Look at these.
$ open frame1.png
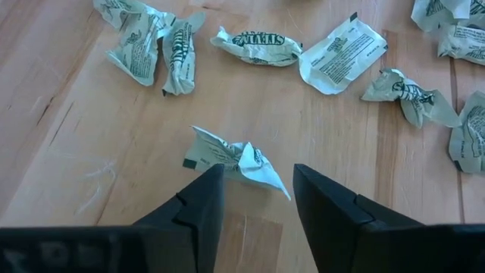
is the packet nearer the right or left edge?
right
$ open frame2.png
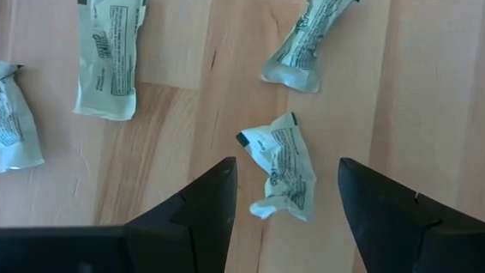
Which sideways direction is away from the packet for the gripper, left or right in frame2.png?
right
